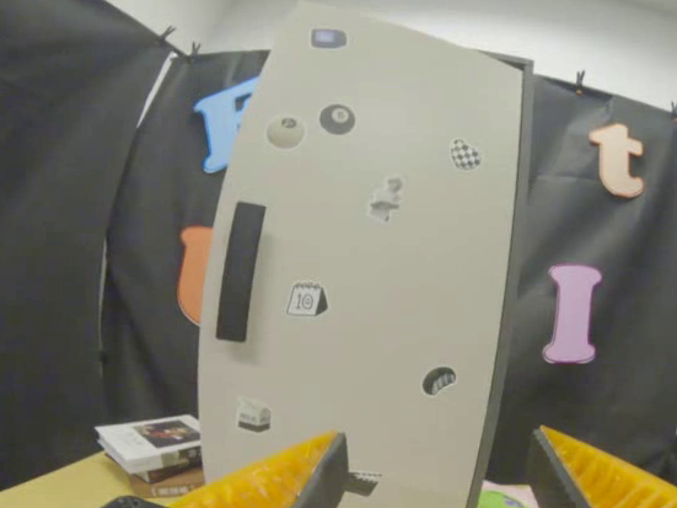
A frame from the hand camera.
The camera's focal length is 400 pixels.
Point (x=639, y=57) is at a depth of 41.4 inches.
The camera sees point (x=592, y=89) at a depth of 40.6 inches.
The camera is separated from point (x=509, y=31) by 47.8 inches.
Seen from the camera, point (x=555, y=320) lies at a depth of 36.3 inches.
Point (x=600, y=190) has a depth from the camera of 37.4 inches.
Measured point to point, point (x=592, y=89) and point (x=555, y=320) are 35.0 inches apart.
